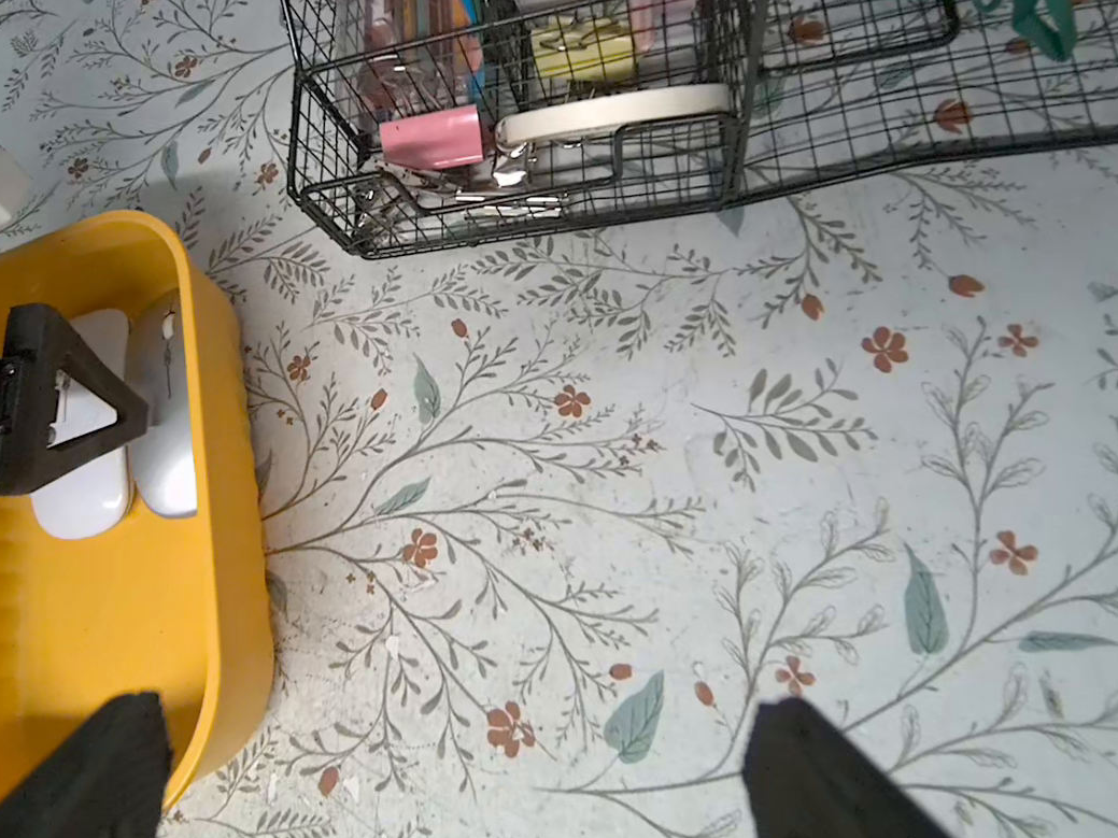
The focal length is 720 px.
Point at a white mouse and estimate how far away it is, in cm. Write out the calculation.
Position in the image: (160, 453)
Edge pixels: (148, 308), (167, 517)
Span in the image = √((167 - 148)² + (517 - 308)²) = 210 px
Physical span ≈ 10.1 cm
Distance = focal length · physical span / span in the image = 720 · 10.1 / 210 = 34.6 cm
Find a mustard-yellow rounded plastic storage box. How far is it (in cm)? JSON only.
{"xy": [24, 623], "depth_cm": 35.5}
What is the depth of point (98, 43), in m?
0.504
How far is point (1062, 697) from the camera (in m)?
0.248
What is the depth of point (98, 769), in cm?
8.0
